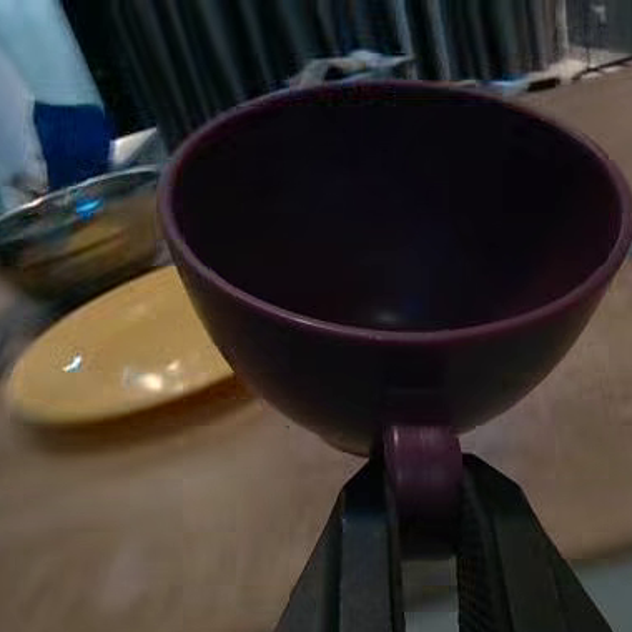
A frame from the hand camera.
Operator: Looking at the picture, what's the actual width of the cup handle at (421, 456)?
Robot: 1.0 cm
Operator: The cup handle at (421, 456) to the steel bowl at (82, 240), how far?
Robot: 42.9 cm
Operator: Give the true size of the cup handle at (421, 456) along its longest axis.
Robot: 1.9 cm
